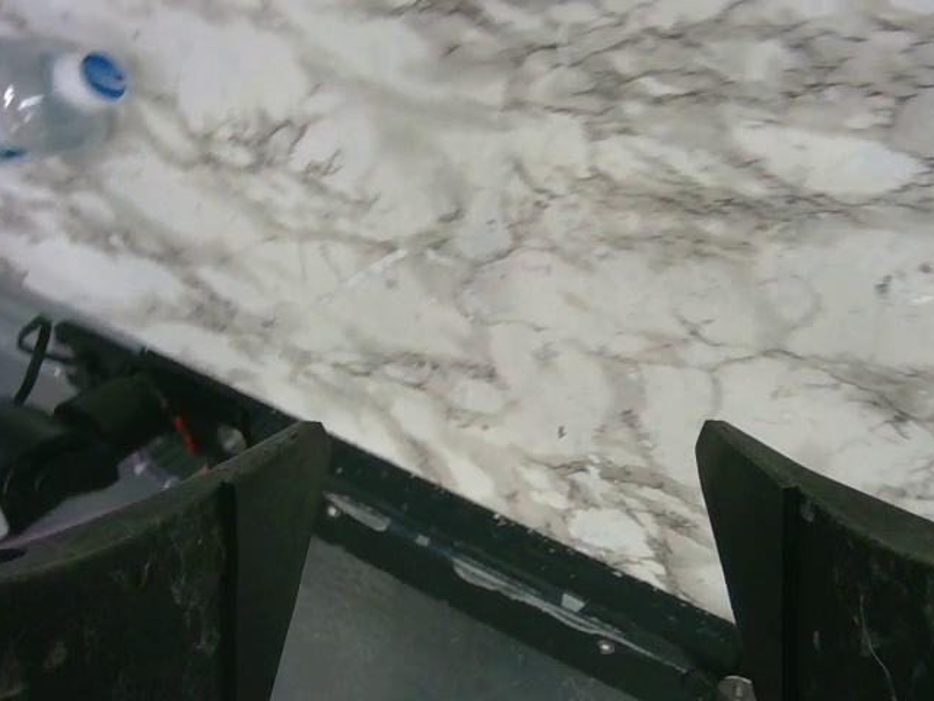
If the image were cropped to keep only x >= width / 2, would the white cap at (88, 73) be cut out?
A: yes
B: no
A
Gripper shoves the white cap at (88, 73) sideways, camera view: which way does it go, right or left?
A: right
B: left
B
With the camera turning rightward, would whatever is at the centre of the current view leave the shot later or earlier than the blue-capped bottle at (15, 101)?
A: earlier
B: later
B
